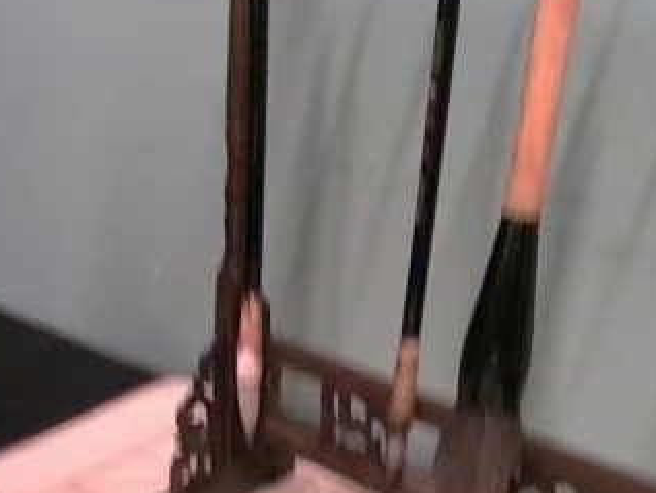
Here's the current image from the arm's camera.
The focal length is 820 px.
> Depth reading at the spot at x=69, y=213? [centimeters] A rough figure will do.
60
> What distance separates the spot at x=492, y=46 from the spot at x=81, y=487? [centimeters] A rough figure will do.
31
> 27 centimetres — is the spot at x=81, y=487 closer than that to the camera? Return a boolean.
False
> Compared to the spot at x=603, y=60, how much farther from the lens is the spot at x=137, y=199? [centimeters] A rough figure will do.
18
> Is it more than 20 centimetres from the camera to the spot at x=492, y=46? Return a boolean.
True
